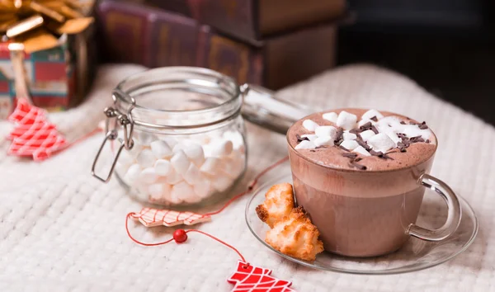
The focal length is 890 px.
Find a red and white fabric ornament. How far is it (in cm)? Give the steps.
Location: (33, 133)
Edges: (16, 106), (49, 156)
Size in the image = sqrt((49 - 16)**2 + (156 - 106)**2) = 60 px
Physical size ~ 4.8 cm
Distance from the camera = focal length * physical size / size in the image = 890 * 4.8 / 60 = 71.2 cm
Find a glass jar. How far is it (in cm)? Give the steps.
Location: (186, 133)
Edges: (95, 159), (309, 110)
Size in the image = sqrt((309 - 95)**2 + (159 - 110)**2) = 220 px
Physical size ~ 15.3 cm
Distance from the camera = focal length * physical size / size in the image = 890 * 15.3 / 220 = 61.9 cm
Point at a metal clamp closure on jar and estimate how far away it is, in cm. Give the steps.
Location: (115, 134)
Edges: (103, 181), (120, 91)
Size in the image = sqrt((120 - 103)**2 + (181 - 91)**2) = 92 px
Physical size ~ 6.4 cm
Distance from the camera = focal length * physical size / size in the image = 890 * 6.4 / 92 = 61.9 cm
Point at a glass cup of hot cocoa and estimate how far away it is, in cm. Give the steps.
Location: (366, 180)
Edges: (290, 127), (447, 236)
Size in the image = sqrt((447 - 290)**2 + (236 - 127)**2) = 191 px
Physical size ~ 11.7 cm
Distance from the camera = focal length * physical size / size in the image = 890 * 11.7 / 191 = 54.5 cm
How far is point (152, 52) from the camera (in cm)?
88.3
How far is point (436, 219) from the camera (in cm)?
60.2
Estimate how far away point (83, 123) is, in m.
0.767
